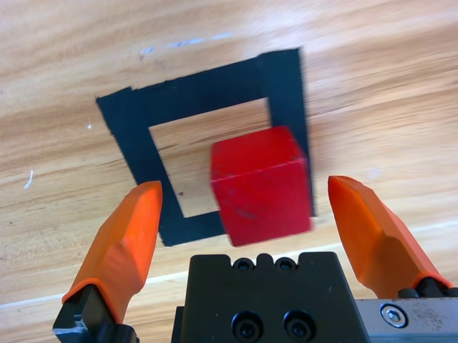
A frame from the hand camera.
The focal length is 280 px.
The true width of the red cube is 0.040m.
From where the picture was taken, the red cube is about 0.119m away.
